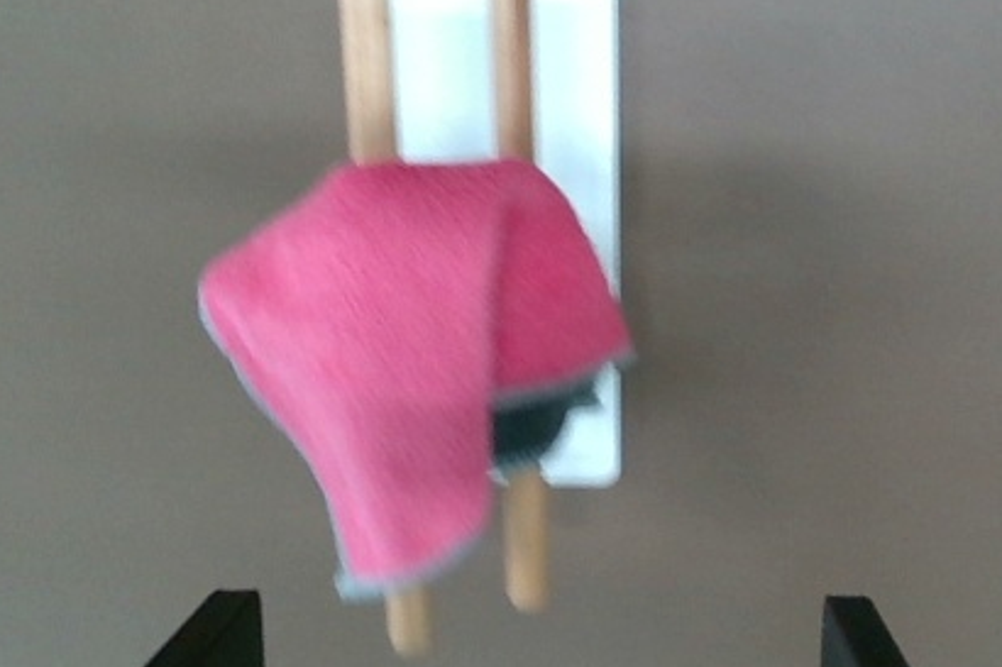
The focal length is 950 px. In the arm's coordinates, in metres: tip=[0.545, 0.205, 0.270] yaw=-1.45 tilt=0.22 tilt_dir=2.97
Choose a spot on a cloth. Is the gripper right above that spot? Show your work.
Cloth: at (421, 299)
Going straight down, the gripper lands at: (610, 268)
Offset right in the picture: about -0.052 m
Offset up in the picture: about 0.013 m (measured in the arm's xy plane; from this camera angle, the point appears below the landing spot)
Picture right, in the arm's axes = (cos(yaw), sin(yaw)) = (cos(-1.45), sin(-1.45)) = (0.121, -0.993)
Picture up, in the arm's axes = (-sin(yaw), cos(yaw)) = (0.993, 0.121)
Move = offset right * picture right + offset up * picture up = -0.052 * (0.121, -0.993) + 0.013 * (0.993, 0.121) = (0.007, 0.053) m
Goal = tip + move = (0.545, 0.205) + (0.007, 0.053) = (0.552, 0.258) m
Distance to move = sqrt(0.007^2 + 0.053^2) = 0.053 m
Lined up (within 0.02 m)? 0.053 >= 0.02, so no
